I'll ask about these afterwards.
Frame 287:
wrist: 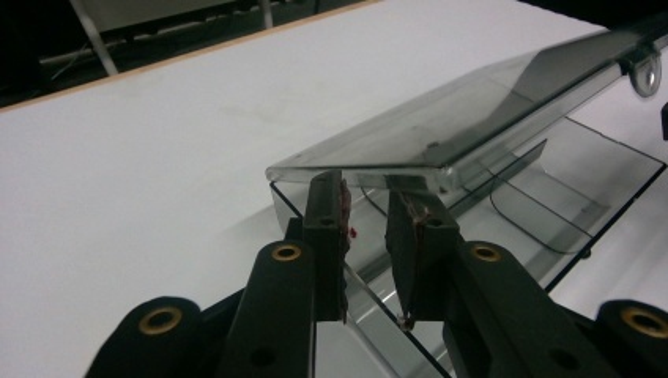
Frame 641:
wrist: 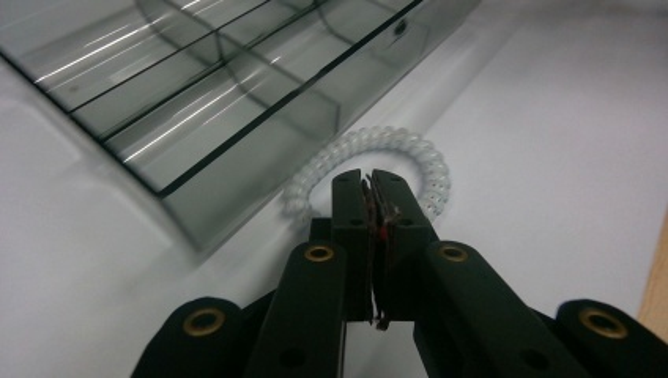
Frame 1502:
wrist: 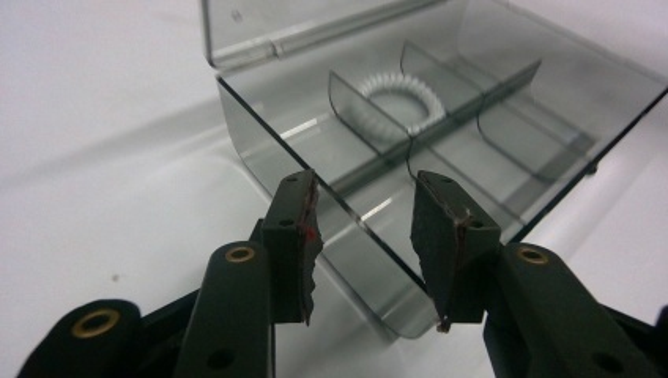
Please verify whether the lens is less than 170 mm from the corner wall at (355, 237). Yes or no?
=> yes
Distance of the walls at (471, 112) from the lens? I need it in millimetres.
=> 184
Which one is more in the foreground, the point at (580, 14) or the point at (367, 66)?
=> point at (367, 66)
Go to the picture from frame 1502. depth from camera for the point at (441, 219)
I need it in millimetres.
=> 79
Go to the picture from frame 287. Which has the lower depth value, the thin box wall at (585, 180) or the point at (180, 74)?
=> thin box wall at (585, 180)
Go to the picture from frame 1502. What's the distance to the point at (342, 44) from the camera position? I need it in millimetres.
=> 174
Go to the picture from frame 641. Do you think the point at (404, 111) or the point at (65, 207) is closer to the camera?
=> point at (65, 207)
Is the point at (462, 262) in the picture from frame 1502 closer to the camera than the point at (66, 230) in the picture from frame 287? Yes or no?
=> yes
